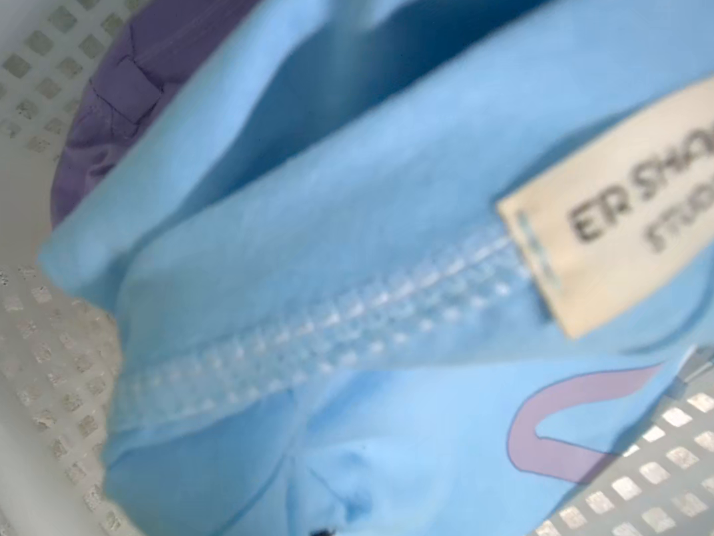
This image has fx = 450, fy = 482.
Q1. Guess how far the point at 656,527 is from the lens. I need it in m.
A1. Close to 0.161 m.

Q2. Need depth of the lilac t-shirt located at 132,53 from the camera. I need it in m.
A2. About 0.143 m from the camera.

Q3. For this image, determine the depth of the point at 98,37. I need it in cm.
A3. It's 13.9 cm away.

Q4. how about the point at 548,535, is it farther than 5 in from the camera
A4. Yes.

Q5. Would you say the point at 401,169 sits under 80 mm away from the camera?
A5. Yes.

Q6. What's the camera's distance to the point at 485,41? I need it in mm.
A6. 56 mm.

